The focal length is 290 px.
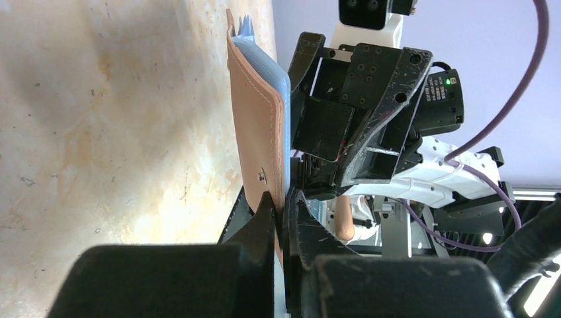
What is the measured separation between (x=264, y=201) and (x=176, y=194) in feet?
0.429

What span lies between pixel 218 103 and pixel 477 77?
636 millimetres

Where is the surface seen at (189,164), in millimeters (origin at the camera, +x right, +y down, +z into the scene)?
(-84, 5, 251)

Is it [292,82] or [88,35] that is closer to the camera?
[88,35]

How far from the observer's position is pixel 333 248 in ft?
0.267

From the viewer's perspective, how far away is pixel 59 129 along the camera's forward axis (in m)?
0.129

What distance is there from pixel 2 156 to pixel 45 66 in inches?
1.66

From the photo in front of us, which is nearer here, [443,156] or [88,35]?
[88,35]

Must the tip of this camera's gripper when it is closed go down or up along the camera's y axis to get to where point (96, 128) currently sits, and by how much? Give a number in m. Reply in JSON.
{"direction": "up", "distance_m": 0.035}

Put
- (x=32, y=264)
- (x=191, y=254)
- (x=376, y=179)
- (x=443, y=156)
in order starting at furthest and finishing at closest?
1. (x=443, y=156)
2. (x=376, y=179)
3. (x=32, y=264)
4. (x=191, y=254)

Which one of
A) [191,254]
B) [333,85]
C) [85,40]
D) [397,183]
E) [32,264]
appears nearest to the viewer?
[191,254]

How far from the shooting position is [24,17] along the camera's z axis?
0.114 metres

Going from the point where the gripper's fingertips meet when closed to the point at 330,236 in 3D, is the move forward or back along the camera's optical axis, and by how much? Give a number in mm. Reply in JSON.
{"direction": "back", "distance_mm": 58}

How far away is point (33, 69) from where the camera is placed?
117mm

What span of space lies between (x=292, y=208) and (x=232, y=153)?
25.3 cm

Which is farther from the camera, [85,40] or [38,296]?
[85,40]

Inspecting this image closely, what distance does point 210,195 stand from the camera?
0.967ft

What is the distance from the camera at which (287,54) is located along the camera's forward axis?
68.7cm

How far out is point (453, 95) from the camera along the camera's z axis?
0.888 ft

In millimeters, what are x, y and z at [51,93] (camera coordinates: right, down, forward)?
(-103, -29, 124)

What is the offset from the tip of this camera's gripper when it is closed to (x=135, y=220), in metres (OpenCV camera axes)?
(-0.095, 0.020, 0.032)

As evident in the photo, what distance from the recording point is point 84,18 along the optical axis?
5.55 inches

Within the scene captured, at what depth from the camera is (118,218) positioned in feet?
0.545

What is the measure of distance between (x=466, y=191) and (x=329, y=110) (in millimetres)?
357

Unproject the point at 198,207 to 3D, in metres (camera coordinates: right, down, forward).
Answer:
(-0.082, 0.045, 0.270)

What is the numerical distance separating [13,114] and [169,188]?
0.119 meters

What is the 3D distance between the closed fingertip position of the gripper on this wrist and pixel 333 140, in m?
0.097
